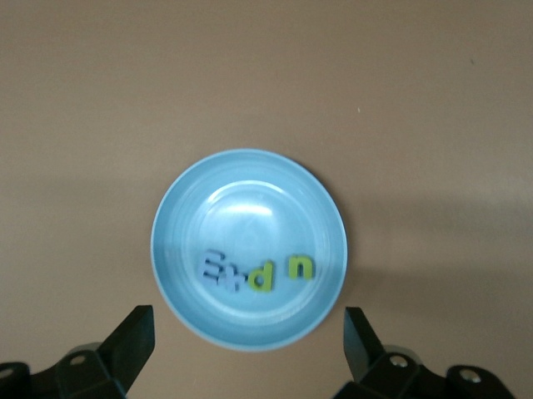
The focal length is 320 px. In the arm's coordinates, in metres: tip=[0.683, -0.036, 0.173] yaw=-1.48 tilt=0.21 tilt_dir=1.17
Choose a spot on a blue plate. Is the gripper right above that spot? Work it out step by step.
Blue plate: pixel (192, 208)
Where the gripper would land: (290, 266)
Gap right in the image ≈ -0.103 m
Gap up in the image ≈ 0.061 m
Image right, in the arm's axes = (cos(yaw), sin(yaw)) = (cos(-1.48), sin(-1.48)) = (0.091, -0.996)
Image up, in the arm's axes = (-sin(yaw), cos(yaw)) = (0.996, 0.091)
Move = gap right * image right + gap up * image up = -0.103 * (0.091, -0.996) + 0.061 * (0.996, 0.091) = (0.051, 0.108) m
New position = tip + move = (0.683, -0.036) + (0.051, 0.108) = (0.734, 0.072) m
Distance to move = sqrt(0.051^2 + 0.108^2) = 0.119 m
Lined up (within 0.02 m)? 0.119 >= 0.02, so no
